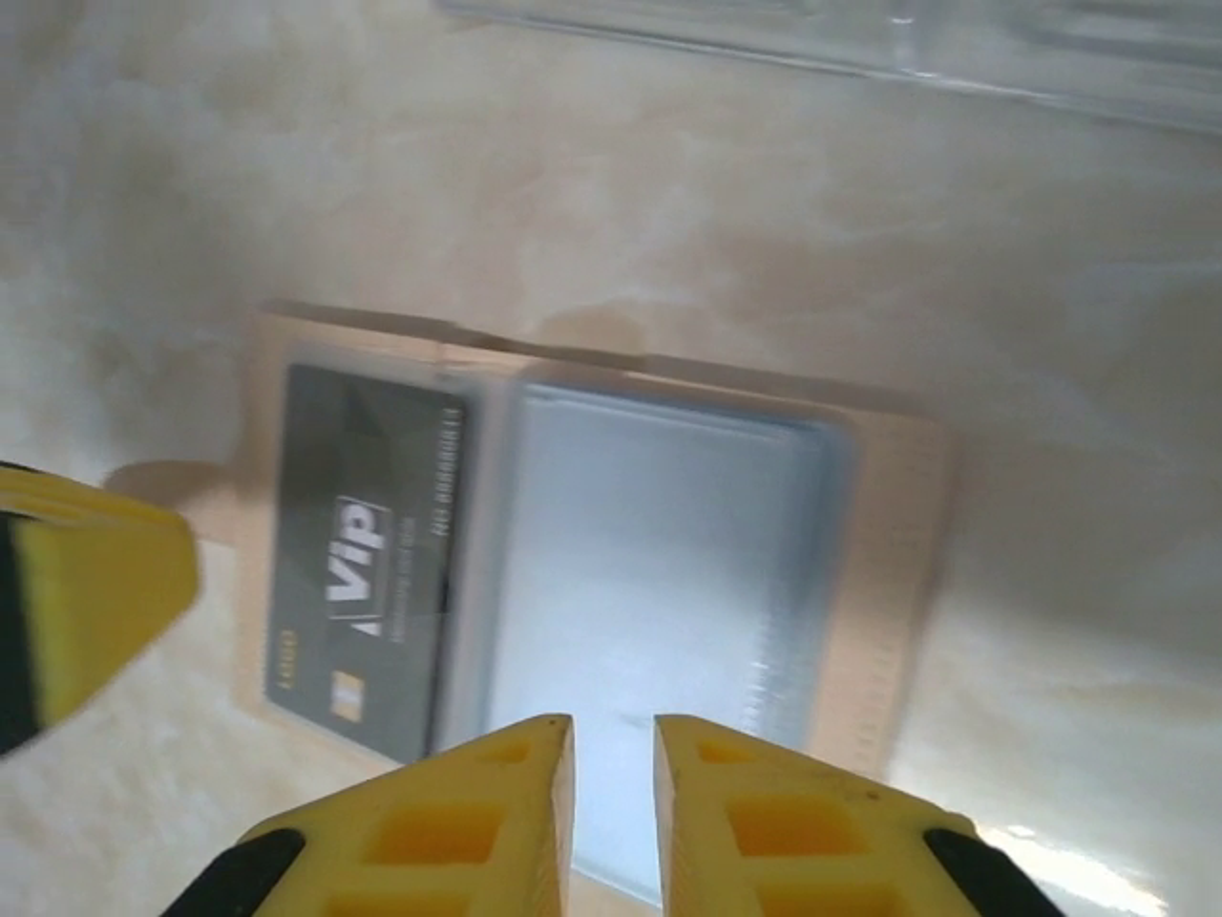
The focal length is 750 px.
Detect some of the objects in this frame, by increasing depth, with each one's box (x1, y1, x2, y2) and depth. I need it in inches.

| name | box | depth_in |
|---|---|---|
| clear plastic tray | [439, 0, 1222, 130] | 4.2 |
| brown cardboard box | [113, 304, 951, 776] | 5.0 |
| clear plastic tray | [487, 384, 850, 902] | 5.4 |
| black VIP card | [265, 365, 464, 762] | 6.6 |

